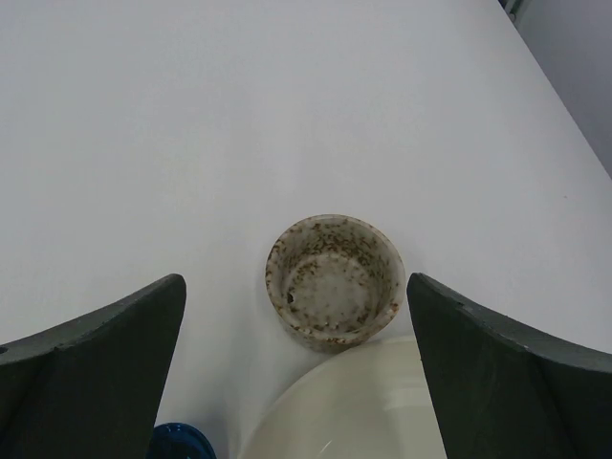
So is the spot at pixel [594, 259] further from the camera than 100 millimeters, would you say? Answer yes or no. yes
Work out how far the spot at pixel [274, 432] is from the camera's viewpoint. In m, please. 0.177 meters
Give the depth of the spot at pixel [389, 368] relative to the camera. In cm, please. 20.0 centimeters
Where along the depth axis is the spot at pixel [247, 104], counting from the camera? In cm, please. 31.3 centimeters
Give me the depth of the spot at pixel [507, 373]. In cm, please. 8.1 centimeters
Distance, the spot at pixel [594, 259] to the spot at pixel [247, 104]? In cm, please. 27.9 centimeters
